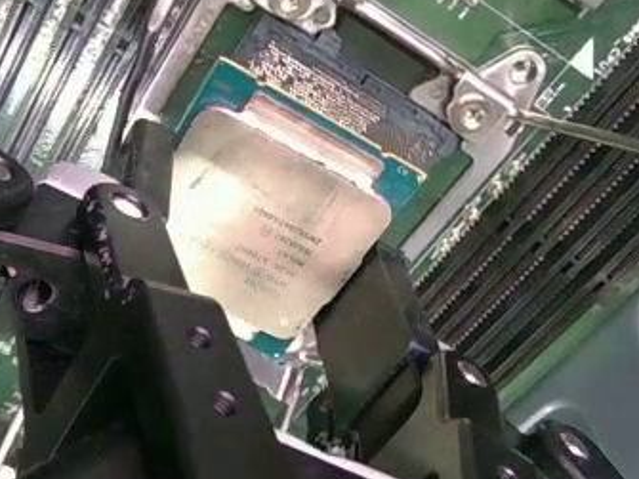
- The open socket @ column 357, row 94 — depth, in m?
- That's 0.166 m.
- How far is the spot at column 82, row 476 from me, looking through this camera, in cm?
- 7.0 cm or so.
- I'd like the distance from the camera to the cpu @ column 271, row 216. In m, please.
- Maybe 0.147 m.
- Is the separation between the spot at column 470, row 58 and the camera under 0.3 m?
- Yep
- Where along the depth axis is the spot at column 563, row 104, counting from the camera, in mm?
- Close to 174 mm.
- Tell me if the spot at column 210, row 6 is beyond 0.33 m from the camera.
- Nope
